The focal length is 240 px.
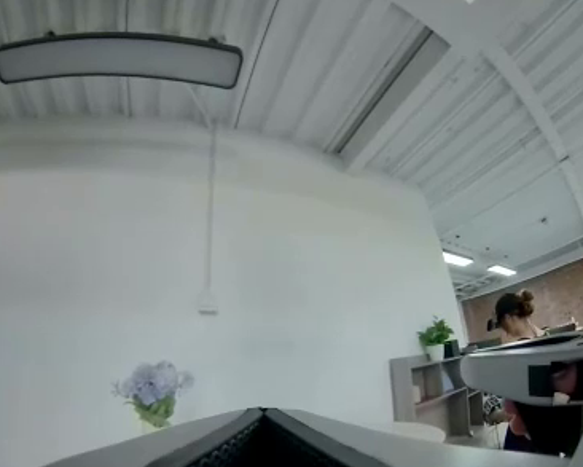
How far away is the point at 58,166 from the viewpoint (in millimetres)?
1008

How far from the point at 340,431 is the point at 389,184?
234.5 cm

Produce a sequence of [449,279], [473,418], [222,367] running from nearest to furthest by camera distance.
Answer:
[222,367], [473,418], [449,279]

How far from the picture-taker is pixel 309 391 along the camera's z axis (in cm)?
96.0

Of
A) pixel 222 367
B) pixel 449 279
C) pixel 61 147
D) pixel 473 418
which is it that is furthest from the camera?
pixel 449 279

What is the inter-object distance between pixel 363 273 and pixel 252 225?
746 mm

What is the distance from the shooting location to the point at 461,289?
616.1cm

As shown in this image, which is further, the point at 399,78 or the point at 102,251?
the point at 399,78

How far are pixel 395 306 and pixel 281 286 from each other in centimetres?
80.8

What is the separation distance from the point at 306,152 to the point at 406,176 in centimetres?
108.5

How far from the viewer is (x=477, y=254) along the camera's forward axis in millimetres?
4231

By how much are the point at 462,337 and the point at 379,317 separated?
97.5 cm

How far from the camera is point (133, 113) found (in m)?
1.400

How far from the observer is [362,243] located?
5.284ft

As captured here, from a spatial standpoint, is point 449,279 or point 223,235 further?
point 449,279

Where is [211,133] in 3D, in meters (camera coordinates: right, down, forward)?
(-0.526, -0.699, 1.575)

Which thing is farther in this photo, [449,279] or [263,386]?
[449,279]

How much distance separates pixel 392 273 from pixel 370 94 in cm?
120.9

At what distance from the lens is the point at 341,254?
1.476m

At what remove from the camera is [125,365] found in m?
0.709

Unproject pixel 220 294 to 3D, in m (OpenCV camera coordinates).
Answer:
(-0.323, 0.271, 1.037)

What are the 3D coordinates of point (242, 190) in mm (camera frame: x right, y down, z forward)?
(-281, -258, 1414)

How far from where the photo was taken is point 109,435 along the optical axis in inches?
21.11
